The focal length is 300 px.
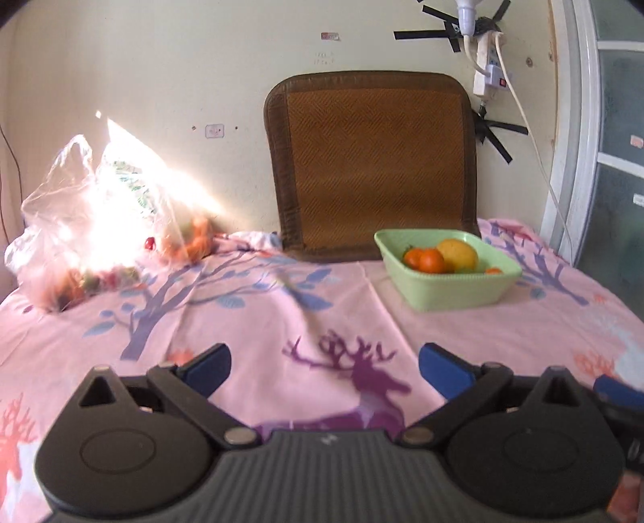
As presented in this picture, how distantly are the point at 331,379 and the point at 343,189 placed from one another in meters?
0.362

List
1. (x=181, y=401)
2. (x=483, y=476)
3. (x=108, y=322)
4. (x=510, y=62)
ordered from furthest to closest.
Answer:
(x=510, y=62)
(x=108, y=322)
(x=181, y=401)
(x=483, y=476)

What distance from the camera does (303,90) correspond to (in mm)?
427

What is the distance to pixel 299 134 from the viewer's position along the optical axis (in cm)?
46.3

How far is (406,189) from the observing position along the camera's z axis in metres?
0.520

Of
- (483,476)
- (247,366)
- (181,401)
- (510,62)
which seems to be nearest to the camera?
(483,476)

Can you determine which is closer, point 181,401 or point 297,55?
point 181,401

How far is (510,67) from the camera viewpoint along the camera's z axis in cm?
43.5

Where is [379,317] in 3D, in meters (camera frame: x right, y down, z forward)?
(0.056, 0.045, 0.325)

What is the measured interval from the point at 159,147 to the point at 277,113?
0.224 m

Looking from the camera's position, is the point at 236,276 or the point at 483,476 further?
the point at 236,276

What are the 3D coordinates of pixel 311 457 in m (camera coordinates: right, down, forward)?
(-0.003, 0.036, 0.053)

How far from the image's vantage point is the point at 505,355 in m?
0.261

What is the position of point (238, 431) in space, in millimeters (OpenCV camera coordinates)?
(-21, 36, 61)

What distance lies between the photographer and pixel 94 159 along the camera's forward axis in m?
0.411

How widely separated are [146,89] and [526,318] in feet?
2.293

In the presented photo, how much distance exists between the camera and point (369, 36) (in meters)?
0.399

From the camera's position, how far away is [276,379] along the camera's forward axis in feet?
0.796

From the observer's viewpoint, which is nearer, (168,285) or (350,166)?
(168,285)

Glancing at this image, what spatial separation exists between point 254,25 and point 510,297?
1.958ft

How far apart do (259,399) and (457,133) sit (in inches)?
21.18

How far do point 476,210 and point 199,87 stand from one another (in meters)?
0.581

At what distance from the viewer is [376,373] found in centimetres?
25.0
